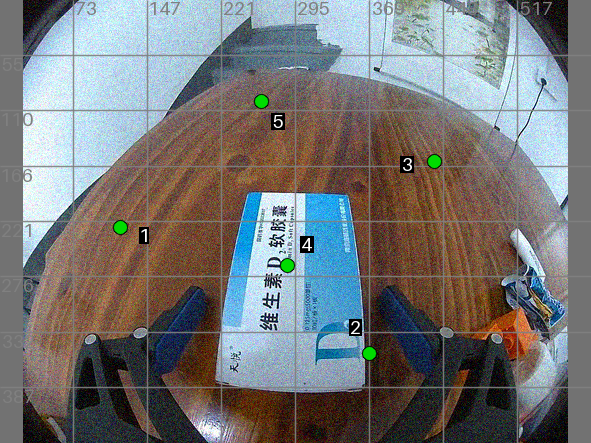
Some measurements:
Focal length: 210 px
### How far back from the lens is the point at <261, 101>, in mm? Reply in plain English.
Roughly 292 mm.

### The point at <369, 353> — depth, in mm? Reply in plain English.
94 mm from the camera.

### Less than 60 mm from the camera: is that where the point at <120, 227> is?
nope

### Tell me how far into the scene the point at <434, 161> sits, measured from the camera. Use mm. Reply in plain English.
It's roughly 200 mm from the lens.

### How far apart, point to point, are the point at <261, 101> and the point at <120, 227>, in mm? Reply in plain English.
Straight line: 273 mm.

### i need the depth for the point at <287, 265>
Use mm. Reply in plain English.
Close to 122 mm.

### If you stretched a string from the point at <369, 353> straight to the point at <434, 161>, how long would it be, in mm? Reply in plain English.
That's roughly 224 mm.

